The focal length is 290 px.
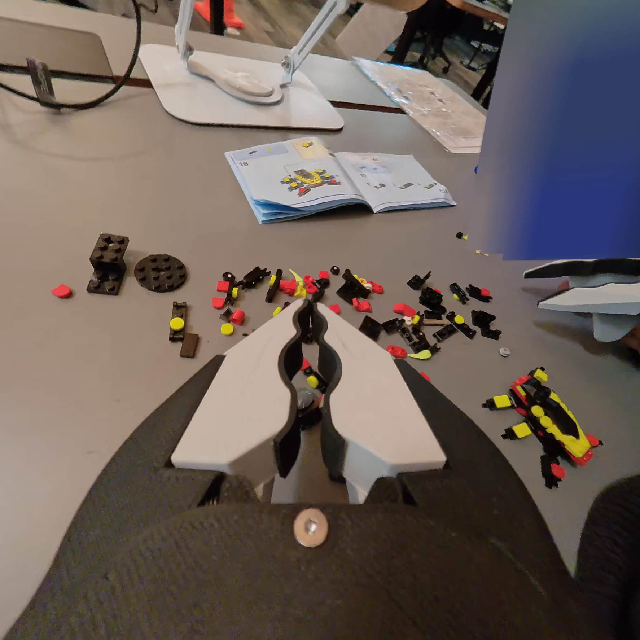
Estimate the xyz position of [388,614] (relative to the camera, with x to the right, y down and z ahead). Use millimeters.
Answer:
(10, 42, 40)

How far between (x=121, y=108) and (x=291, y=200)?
7.73 inches

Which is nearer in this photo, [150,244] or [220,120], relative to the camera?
[150,244]

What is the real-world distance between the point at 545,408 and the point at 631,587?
0.10 m

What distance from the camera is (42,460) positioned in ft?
0.43

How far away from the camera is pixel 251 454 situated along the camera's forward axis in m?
0.07

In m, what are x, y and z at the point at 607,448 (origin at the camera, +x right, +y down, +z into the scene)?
(0.230, 0.104, 0.233)

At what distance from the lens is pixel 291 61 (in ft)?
1.30

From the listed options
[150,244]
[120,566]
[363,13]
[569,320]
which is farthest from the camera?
[363,13]

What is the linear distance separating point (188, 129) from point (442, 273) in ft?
0.97

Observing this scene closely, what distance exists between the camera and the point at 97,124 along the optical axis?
0.27m

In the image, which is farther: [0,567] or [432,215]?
[432,215]

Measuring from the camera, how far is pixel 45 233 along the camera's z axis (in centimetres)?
19.3

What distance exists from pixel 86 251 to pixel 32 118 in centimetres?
15.7

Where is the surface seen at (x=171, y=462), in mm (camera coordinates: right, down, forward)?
(-33, 32, 63)

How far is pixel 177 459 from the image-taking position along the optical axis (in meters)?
0.06

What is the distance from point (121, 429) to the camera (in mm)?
146

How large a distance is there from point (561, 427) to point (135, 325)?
0.966 ft

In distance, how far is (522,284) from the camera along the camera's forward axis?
12.83 inches

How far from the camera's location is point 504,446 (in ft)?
0.68

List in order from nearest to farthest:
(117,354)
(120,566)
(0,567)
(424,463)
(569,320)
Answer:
(120,566), (424,463), (0,567), (117,354), (569,320)

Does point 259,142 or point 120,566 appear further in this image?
point 259,142

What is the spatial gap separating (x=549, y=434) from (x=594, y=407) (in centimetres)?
8.9
